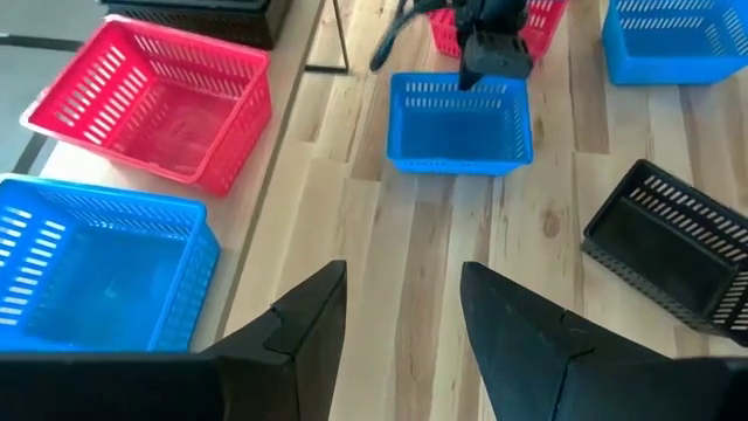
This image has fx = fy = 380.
Question: how do i move the hand so it points straight at the red basket near (157, 99), left/right and up/down
Answer: 210 millimetres left; 36 millimetres up

Question: How far the fingers are from the black basket near (666, 237)?
Answer: ~425 millimetres

Question: What's the camera's distance to the blue basket near (110, 250)?
Answer: ~290 millimetres

